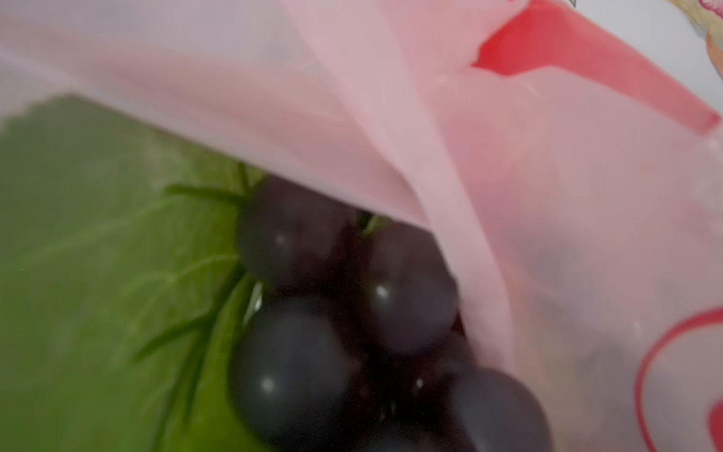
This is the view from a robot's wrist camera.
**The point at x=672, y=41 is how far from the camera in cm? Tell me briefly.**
From the viewpoint of this photo, the point at x=672, y=41 is 28.9 centimeters away.

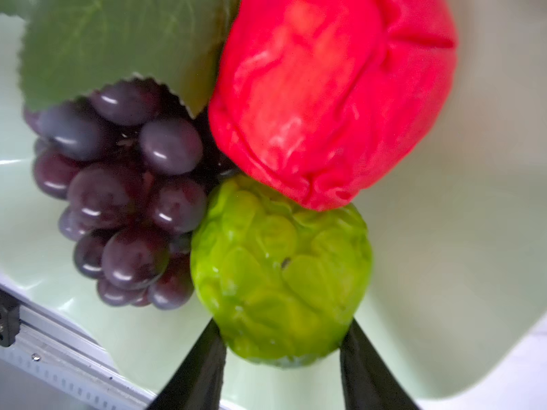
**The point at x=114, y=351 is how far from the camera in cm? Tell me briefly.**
From the viewpoint of this photo, the point at x=114, y=351 is 12.5 centimeters away.

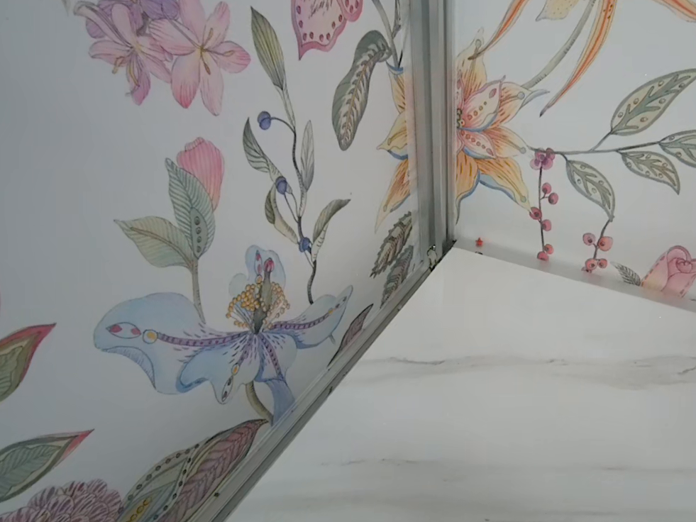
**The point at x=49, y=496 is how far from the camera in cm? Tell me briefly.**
From the viewpoint of this photo, the point at x=49, y=496 is 30.8 centimeters away.

